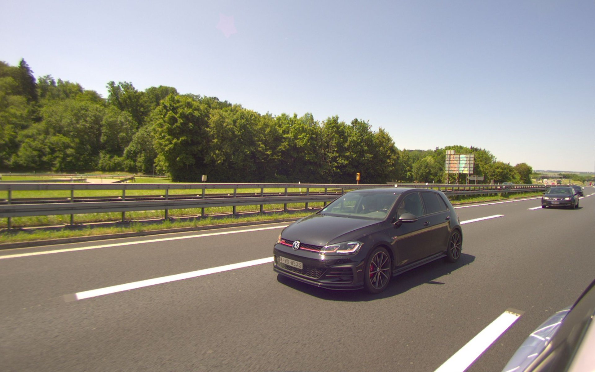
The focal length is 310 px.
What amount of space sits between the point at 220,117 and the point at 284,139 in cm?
1094

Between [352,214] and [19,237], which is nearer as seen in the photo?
[352,214]

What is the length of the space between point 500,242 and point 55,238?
449 inches

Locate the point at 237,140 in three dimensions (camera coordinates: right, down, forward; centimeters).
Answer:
(-846, -616, 4687)

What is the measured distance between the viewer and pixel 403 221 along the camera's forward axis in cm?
482

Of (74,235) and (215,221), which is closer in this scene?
(74,235)

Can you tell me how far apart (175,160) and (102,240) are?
37.7 m

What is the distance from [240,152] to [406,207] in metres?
42.9

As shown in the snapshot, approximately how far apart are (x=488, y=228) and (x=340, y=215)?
7506 millimetres

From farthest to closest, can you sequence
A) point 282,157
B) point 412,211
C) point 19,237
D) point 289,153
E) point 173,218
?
point 289,153 > point 282,157 > point 173,218 > point 19,237 > point 412,211

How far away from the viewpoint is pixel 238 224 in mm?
11263

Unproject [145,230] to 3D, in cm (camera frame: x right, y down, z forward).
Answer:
(-444, 139, 920)

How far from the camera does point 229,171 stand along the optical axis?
47715 mm

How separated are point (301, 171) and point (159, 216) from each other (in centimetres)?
4475

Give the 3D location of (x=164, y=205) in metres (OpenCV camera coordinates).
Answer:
(-4.30, 0.73, 10.28)

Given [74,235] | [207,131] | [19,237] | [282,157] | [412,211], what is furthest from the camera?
[282,157]

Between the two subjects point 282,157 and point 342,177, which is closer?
point 282,157

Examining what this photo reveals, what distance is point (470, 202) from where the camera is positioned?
25.8 metres

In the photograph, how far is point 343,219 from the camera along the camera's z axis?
497 centimetres

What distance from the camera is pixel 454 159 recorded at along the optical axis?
228ft

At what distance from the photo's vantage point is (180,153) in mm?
43114

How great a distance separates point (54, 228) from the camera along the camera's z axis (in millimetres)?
8596

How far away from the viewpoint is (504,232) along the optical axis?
31.5 feet
